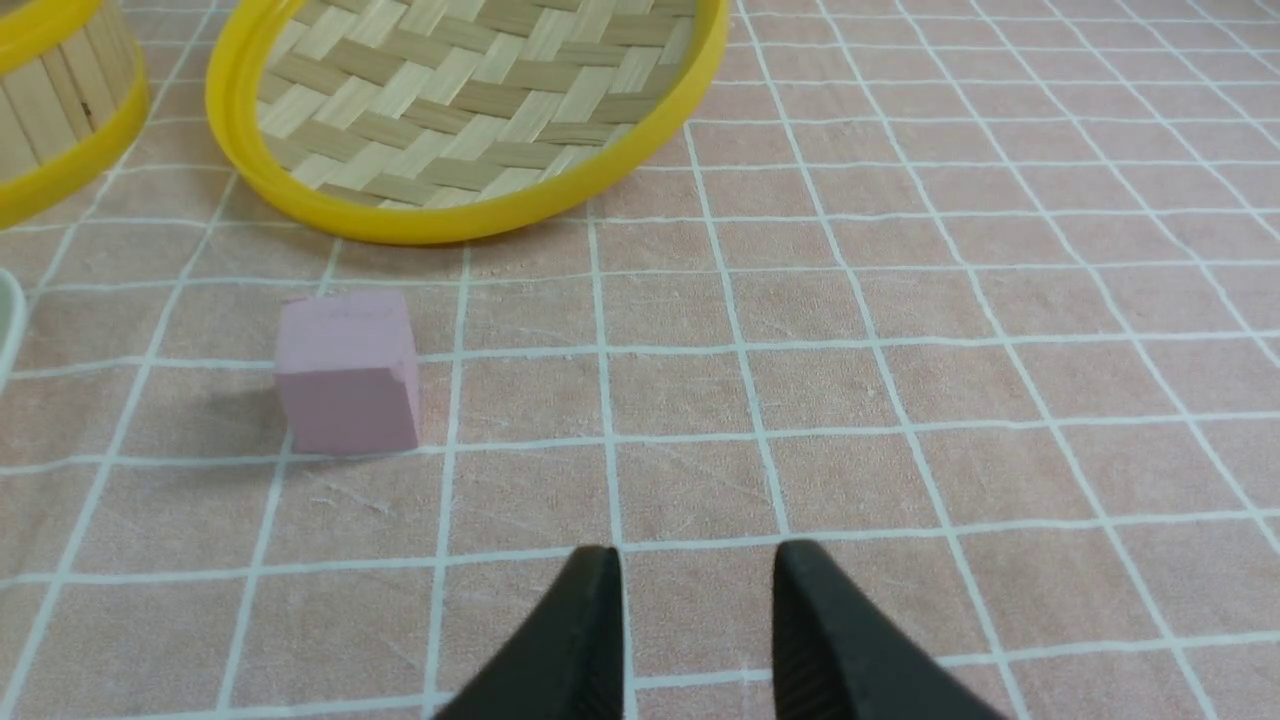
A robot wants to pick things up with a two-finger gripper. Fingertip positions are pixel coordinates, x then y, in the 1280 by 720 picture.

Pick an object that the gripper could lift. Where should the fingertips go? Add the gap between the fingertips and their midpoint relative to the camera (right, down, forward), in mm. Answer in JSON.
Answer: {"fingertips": [[258, 402], [457, 385]], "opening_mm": 58, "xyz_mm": [-91, 5, 275]}

